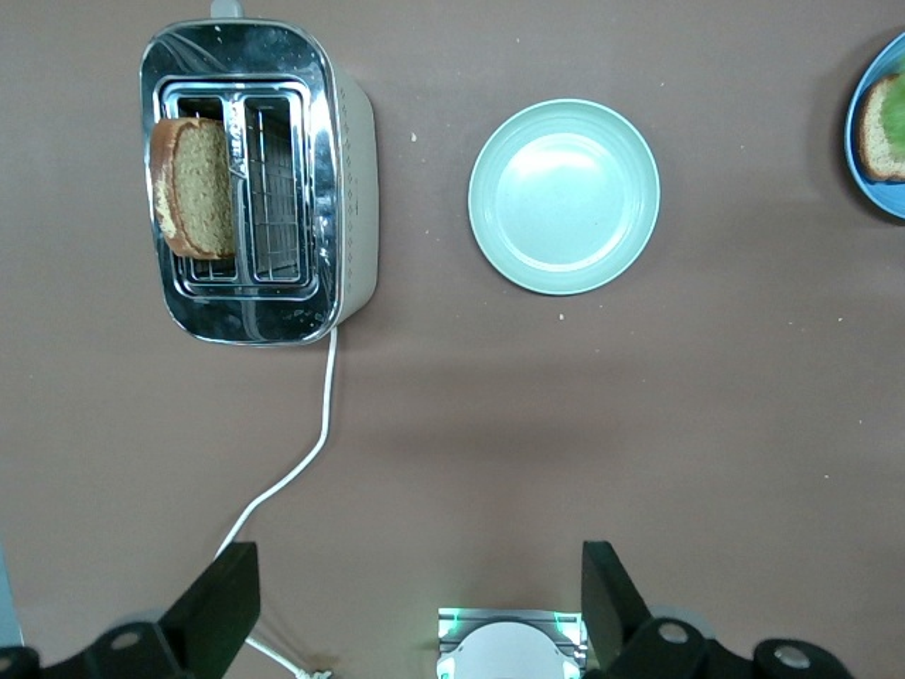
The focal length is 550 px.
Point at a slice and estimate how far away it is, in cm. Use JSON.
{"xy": [190, 161], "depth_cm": 40.0}
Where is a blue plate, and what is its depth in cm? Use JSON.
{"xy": [878, 191], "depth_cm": 56.8}
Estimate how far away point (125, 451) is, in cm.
68.1
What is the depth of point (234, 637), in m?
0.134
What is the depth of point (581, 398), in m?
0.643
